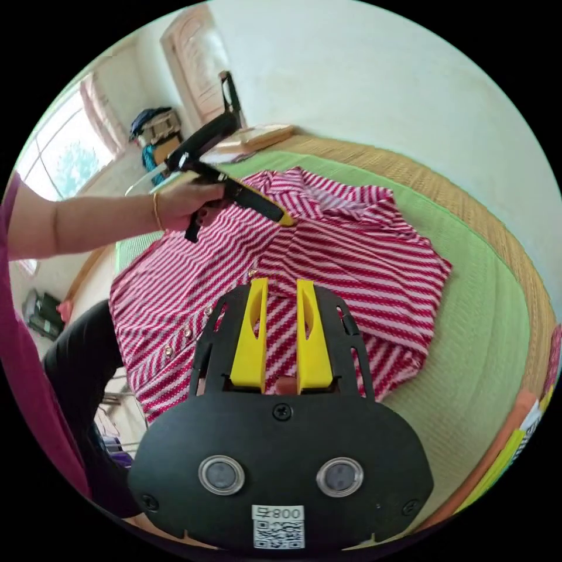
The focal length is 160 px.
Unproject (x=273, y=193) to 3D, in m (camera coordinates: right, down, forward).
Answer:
(-0.028, -0.227, 0.367)

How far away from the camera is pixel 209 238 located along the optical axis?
0.322m

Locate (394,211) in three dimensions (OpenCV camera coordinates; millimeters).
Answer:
(214, -144, 258)

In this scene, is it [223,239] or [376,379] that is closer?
[376,379]

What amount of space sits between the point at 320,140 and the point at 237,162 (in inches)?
15.32

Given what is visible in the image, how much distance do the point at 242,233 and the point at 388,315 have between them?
28.2 cm

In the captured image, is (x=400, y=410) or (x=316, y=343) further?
(x=400, y=410)

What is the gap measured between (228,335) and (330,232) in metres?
0.248

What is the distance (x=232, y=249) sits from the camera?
0.288 m

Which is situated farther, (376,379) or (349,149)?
(349,149)

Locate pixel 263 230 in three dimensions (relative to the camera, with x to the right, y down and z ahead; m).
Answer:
(-0.040, -0.105, 0.298)

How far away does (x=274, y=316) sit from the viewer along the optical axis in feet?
0.705

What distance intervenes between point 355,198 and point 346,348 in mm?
334

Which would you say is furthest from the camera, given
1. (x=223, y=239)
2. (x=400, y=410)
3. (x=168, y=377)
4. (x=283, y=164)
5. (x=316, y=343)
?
(x=283, y=164)

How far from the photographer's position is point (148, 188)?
1805 mm

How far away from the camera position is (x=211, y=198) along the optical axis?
190 millimetres

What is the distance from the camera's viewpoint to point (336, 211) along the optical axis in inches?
11.22

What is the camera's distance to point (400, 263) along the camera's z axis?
221 millimetres

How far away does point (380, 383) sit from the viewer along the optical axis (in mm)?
150

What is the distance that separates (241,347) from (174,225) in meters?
0.219

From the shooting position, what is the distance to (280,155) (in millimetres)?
514

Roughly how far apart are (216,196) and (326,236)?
0.181 m

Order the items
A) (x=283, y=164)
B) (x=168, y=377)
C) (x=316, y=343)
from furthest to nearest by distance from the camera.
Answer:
(x=283, y=164)
(x=168, y=377)
(x=316, y=343)
